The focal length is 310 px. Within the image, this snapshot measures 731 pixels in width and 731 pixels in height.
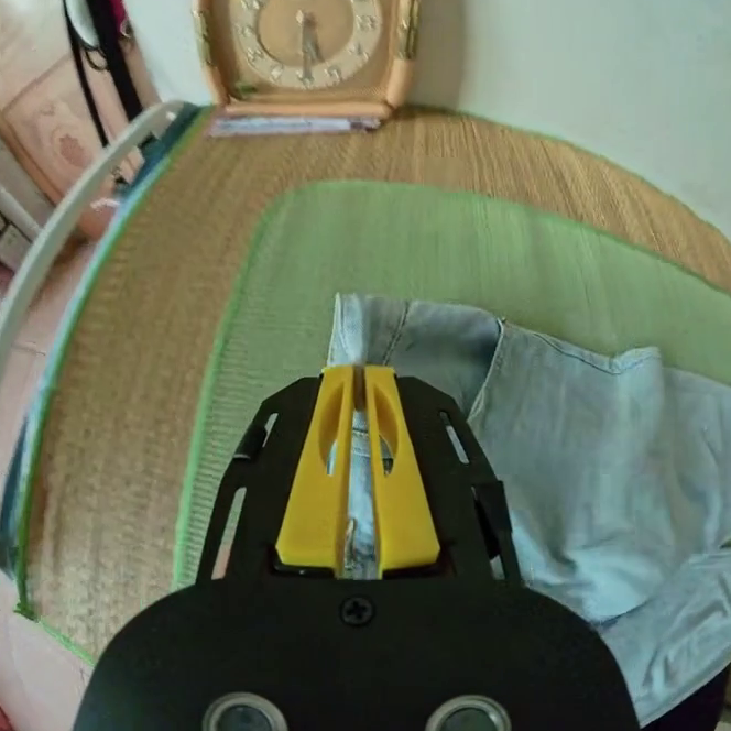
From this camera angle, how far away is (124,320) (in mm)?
384

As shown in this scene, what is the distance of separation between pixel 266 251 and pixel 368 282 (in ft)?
0.525

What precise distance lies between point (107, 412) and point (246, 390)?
0.219 m

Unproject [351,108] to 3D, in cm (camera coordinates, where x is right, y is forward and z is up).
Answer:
(-2.5, 51.3, 53.3)

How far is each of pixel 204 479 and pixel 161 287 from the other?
29.7 centimetres

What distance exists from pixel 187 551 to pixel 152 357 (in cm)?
25.8

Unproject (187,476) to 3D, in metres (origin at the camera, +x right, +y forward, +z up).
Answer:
(-0.210, 0.314, -0.129)

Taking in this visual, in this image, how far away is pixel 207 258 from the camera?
423mm

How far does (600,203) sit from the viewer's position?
0.499 m

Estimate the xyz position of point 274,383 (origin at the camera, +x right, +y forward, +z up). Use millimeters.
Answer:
(-107, 355, -21)

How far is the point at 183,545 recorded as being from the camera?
282 mm

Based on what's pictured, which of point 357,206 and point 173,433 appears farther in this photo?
point 357,206

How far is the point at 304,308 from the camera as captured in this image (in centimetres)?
39.2

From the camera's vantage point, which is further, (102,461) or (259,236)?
(259,236)

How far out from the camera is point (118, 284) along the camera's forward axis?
1.330 feet

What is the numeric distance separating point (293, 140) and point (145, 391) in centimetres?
54.8

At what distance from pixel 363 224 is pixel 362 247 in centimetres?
4.8

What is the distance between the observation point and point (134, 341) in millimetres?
373

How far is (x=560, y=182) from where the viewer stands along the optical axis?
1.677ft

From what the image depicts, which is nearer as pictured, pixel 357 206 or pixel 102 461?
pixel 102 461

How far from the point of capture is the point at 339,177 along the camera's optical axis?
484mm
